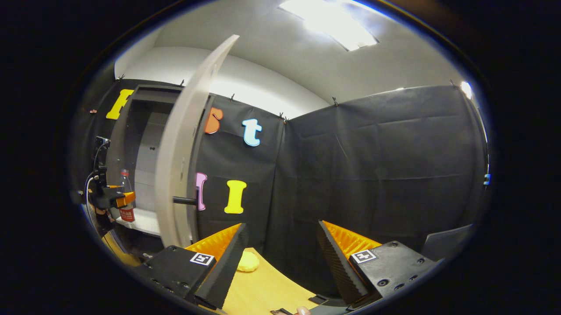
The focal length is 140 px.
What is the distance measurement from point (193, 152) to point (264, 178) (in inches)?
34.18

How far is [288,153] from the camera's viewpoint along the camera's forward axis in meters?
1.265

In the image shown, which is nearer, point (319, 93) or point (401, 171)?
point (401, 171)

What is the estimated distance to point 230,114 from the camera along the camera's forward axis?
1.076 m

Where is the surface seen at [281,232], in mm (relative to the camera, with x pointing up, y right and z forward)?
(-711, -2, 1069)

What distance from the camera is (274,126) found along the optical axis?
1.352 m

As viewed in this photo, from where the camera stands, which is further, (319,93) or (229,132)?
(319,93)

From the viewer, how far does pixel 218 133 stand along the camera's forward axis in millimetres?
1001

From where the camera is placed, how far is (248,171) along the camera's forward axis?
1146 mm

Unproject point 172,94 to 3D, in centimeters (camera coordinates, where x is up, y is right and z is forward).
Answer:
(29.3, -42.8, 36.6)

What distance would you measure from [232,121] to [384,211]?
1.298 metres

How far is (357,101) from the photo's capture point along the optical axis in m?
0.865

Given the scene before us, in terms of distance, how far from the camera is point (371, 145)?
29.12 inches

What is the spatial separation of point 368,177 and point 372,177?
0.025m

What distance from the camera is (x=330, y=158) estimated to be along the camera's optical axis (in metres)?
0.937

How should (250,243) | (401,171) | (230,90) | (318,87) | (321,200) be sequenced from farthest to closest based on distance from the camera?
1. (318,87)
2. (230,90)
3. (250,243)
4. (321,200)
5. (401,171)

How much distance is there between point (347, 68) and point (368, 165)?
1826 mm

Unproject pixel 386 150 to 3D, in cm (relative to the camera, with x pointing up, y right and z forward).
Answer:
(6.6, 61.4, 65.7)

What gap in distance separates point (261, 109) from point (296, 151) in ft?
1.923

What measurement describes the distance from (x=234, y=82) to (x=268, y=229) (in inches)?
69.39

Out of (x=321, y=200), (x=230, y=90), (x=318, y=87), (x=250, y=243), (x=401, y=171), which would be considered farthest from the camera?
(x=318, y=87)

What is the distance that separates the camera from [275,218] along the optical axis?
45.46 inches

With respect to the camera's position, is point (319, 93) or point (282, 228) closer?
point (282, 228)
